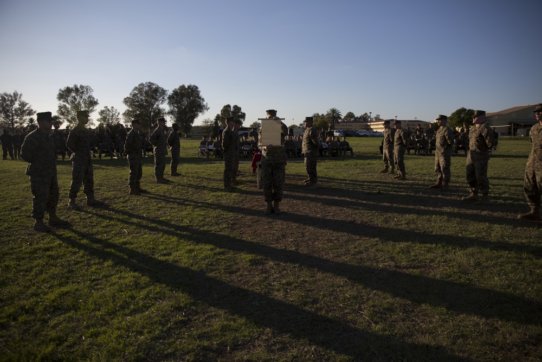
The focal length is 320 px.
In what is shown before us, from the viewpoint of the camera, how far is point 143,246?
5.50 m

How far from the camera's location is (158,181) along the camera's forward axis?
11.9m

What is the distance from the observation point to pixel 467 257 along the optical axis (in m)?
4.75

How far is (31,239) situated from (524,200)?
11.1 metres

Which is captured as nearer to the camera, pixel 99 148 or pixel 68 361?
pixel 68 361

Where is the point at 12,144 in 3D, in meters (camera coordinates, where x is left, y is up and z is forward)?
(19.50, 2.74, 24.19)

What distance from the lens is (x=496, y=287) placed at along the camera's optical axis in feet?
12.7

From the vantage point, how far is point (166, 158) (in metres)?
21.9

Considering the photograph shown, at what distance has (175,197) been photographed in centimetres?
948

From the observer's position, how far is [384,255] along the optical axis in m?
4.95

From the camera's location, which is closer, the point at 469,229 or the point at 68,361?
the point at 68,361

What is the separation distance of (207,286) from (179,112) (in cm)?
6910

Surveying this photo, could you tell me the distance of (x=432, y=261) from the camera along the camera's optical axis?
470 centimetres

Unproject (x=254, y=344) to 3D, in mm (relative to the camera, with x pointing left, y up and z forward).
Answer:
(154, -1518, 2980)

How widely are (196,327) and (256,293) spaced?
887 mm

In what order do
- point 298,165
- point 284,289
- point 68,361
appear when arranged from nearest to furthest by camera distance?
point 68,361 → point 284,289 → point 298,165

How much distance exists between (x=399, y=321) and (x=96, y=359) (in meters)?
2.89

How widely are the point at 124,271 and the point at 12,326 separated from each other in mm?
1381

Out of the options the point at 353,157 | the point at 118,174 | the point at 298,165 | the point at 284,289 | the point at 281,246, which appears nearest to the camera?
the point at 284,289

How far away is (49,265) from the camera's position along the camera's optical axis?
474cm

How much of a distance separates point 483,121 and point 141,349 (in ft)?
29.1

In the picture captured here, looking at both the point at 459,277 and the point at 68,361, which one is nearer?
the point at 68,361

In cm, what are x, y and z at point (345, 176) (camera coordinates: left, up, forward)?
(-300, 17, 1289)
